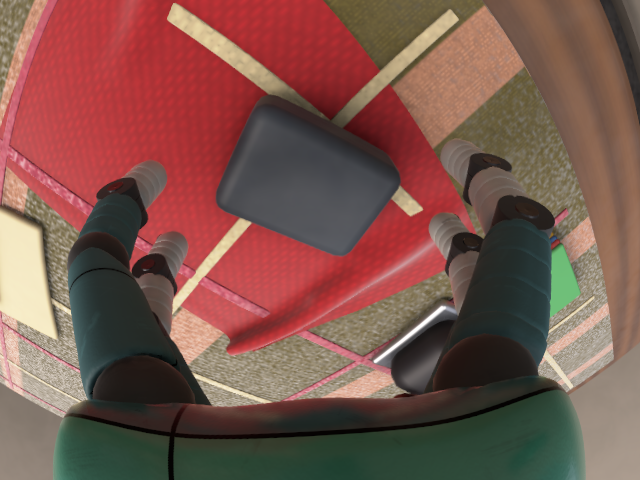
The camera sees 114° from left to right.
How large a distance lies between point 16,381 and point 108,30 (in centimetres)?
64.3

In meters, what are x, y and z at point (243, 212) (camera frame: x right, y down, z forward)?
(-0.037, -0.013, 0.154)

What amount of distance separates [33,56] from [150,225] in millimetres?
139

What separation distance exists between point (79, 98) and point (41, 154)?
5.5cm

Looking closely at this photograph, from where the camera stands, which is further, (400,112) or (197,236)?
(197,236)

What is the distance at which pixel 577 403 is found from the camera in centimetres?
107.1

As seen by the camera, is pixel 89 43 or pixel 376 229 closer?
pixel 89 43

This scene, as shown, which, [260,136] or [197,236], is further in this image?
[197,236]

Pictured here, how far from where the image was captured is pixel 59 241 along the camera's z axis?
19.7 centimetres

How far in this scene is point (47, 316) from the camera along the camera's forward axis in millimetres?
240

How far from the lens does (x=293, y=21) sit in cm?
13.0

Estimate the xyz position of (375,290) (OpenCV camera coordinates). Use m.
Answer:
(0.043, 0.039, 0.243)

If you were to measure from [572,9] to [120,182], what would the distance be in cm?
25.8

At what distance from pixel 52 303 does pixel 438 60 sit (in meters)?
0.373

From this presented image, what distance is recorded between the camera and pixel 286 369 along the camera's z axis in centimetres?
31.0

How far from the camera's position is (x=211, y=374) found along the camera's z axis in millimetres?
313

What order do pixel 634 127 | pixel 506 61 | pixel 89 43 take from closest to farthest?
pixel 89 43 < pixel 506 61 < pixel 634 127

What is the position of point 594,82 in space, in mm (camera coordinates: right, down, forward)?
(189, -108, 146)

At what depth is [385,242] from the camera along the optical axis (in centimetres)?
20.9

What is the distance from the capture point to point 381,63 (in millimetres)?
145

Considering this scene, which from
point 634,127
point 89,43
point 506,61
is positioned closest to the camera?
point 89,43

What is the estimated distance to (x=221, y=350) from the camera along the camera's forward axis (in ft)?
0.933

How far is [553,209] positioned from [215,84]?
251mm
